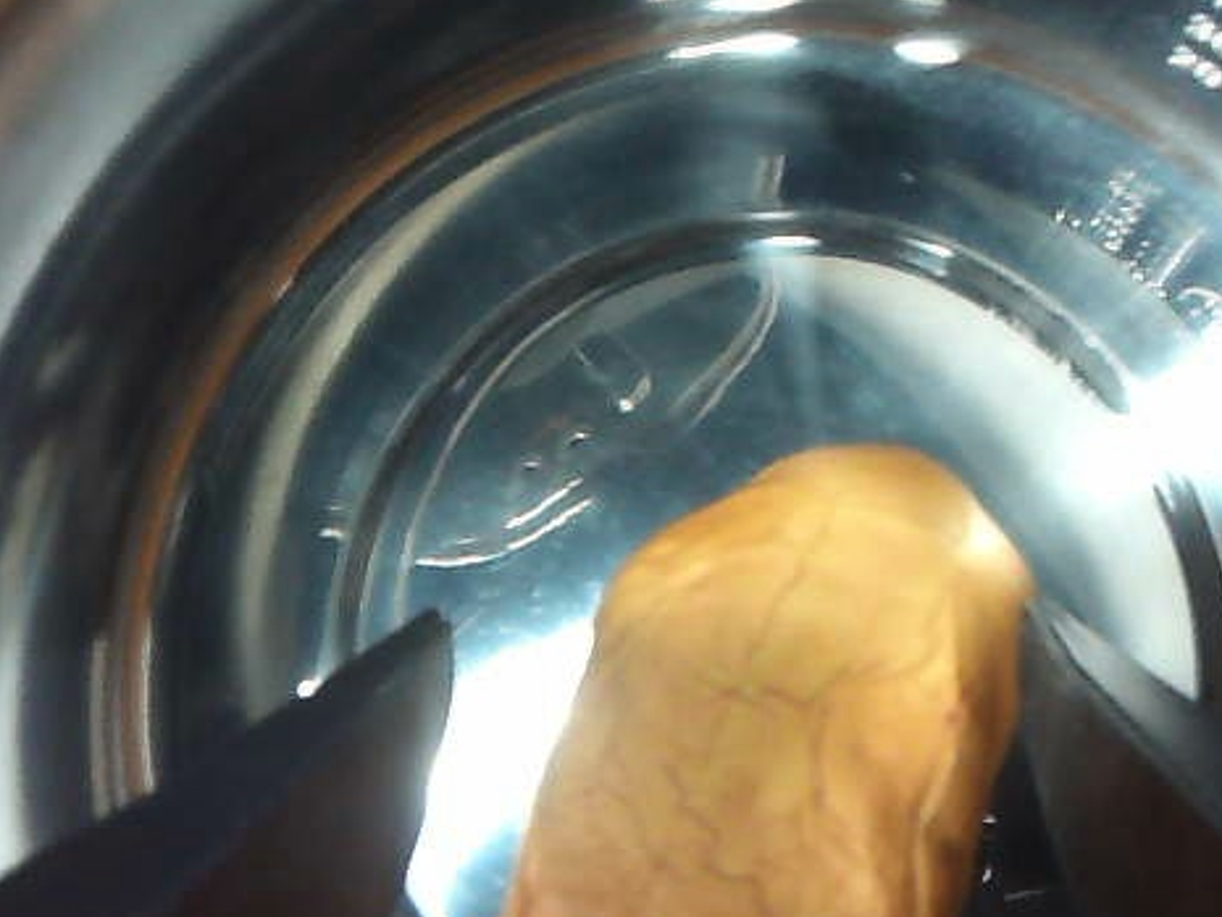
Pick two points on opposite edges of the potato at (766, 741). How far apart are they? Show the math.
Real size ≈ 4.2 cm
Opposite edges: (582, 690), (985, 803)
Apparent size = √((985 - 582)² + (803 - 690)²) = 419 px
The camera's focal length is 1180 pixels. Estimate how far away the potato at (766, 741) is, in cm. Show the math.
Depth = focal length · real size / apparent size = 1180 · 4.2 / 419 = 11.8 cm
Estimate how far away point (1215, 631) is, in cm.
17.1
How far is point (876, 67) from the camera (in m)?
0.168
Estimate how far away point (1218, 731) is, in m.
0.097
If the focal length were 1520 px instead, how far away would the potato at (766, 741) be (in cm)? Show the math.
Depth = focal length · real size / apparent size = 1520 · 4.2 / 419 = 15.2 cm
